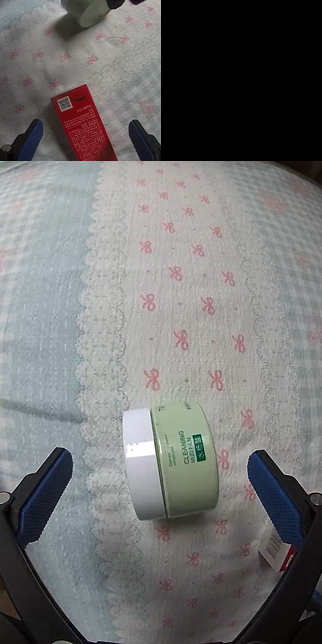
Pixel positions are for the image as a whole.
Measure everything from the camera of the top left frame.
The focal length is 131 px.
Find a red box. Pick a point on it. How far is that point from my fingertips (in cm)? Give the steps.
Where the fingertips would meet: at (86, 123), depth ≈ 12.9 cm
Red box: at (83, 130), depth ≈ 13.3 cm
Forward = object depth - fingertip depth = 13.3 - 12.9 = 0.4 cm
Right of the fingertips ≈ -0.3 cm
Down from the fingertips ≈ 0.8 cm
Distance = sqrt(forward^2 + right^2 + down^2) = sqrt(0.4^2 + (-0.3)^2 + 0.8^2) = 0.9 cm
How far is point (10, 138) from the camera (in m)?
0.159
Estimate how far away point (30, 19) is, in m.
0.175
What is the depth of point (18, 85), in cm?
16.7
